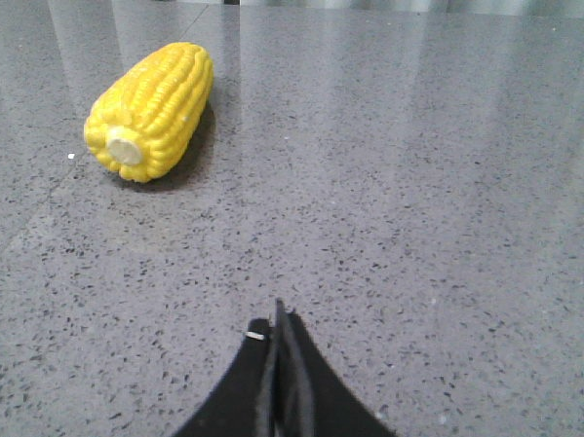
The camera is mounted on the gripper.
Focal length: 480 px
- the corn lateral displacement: 63 mm to the left
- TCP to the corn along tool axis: 145 mm
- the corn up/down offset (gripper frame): 38 mm up
